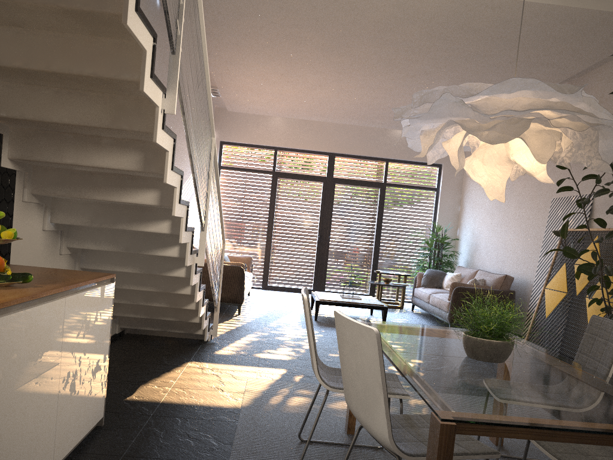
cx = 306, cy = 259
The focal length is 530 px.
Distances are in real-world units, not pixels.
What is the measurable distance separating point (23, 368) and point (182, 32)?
175cm

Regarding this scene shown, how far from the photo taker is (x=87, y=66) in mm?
2298

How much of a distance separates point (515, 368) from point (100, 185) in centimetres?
250

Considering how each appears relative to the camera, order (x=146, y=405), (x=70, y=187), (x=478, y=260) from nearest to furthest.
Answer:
1. (x=70, y=187)
2. (x=146, y=405)
3. (x=478, y=260)

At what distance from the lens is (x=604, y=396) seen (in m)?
2.03

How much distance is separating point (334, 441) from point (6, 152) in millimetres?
2457

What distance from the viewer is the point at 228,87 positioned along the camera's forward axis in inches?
332

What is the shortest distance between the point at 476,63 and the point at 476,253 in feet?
14.0

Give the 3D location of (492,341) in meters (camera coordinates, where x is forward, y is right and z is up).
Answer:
(2.40, 0.84, -0.37)

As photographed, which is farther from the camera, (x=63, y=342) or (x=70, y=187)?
(x=70, y=187)

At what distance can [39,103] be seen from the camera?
2579mm

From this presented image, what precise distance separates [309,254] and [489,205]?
12.0 ft

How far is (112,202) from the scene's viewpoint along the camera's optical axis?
329 centimetres

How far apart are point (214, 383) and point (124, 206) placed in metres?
1.52

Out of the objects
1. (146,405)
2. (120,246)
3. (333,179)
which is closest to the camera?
(146,405)

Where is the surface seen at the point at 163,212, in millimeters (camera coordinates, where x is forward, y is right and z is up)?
(3505, -944, 306)

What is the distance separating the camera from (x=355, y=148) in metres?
10.7

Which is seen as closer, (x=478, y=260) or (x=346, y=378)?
(x=346, y=378)

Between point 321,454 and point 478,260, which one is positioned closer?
point 321,454

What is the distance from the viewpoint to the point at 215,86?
8.94m

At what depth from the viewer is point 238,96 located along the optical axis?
899 cm

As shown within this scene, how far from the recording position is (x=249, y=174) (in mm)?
10795

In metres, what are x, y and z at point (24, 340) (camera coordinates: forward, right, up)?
(2.00, -1.06, -0.31)
